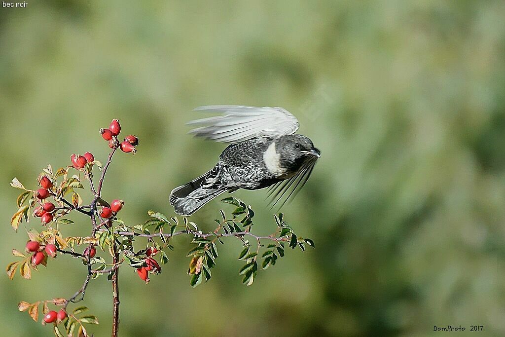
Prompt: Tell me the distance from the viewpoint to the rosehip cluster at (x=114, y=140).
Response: 2.9 feet from the camera.

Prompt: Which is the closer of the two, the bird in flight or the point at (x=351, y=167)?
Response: That's the bird in flight.

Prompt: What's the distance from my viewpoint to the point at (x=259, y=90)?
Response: The camera is 4.8 feet from the point at (x=259, y=90).

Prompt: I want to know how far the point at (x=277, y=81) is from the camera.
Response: Its depth is about 4.8 feet.

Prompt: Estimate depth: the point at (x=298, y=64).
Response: 4.8 feet, roughly.

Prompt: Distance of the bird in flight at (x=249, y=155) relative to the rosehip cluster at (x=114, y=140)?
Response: Around 0.8 feet.

